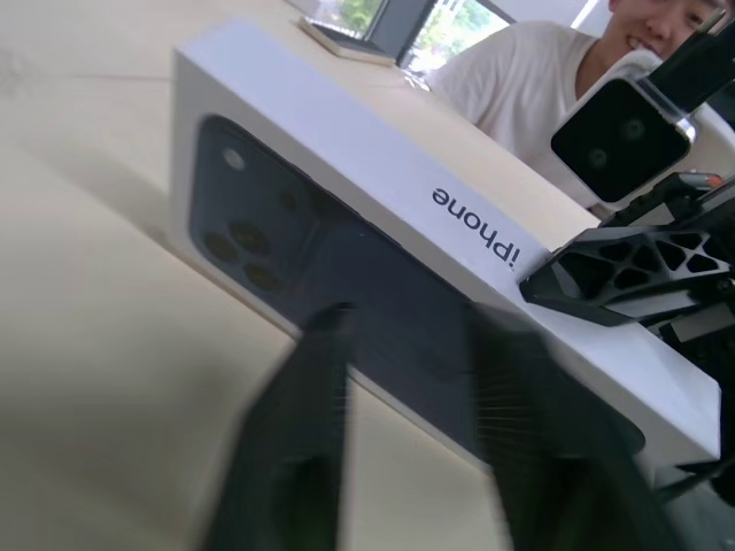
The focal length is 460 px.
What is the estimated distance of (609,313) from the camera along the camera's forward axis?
0.411 feet

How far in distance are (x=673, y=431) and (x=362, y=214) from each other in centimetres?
10.7

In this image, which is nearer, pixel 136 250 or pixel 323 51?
pixel 136 250

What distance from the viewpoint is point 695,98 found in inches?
6.34

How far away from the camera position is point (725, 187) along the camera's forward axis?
0.147 meters

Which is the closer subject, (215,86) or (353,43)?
(215,86)

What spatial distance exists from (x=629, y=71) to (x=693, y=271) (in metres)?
0.091

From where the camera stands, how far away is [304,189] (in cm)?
12.8

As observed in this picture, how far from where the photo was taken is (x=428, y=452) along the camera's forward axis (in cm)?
17.4

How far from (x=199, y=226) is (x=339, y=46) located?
45.1 cm

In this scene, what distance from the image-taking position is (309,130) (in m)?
0.121

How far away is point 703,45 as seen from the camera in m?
0.157

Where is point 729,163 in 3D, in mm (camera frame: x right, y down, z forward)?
(136, -44, 167)

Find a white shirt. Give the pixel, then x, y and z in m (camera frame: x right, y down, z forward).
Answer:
(516, 79), at (0.269, -0.363, 0.808)

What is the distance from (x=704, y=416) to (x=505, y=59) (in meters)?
0.827

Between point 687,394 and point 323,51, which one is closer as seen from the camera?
point 687,394

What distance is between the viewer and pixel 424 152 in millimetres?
135

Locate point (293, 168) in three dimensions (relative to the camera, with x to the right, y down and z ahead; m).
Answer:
(-0.020, -0.031, 0.124)
